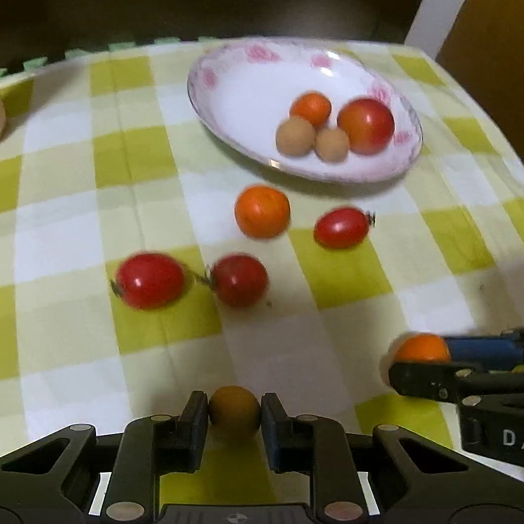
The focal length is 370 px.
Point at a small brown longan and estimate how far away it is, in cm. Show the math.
Position in the image: (234, 411)
Edges: (234, 385), (234, 439)
Span in the image = 439 - 385 = 54 px
Physical span ≈ 2.2 cm
Distance = focal length · physical span / span in the image = 370 · 2.2 / 54 = 15.1 cm
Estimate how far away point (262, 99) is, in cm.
26.3
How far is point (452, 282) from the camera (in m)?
0.229
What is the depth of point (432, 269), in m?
0.230
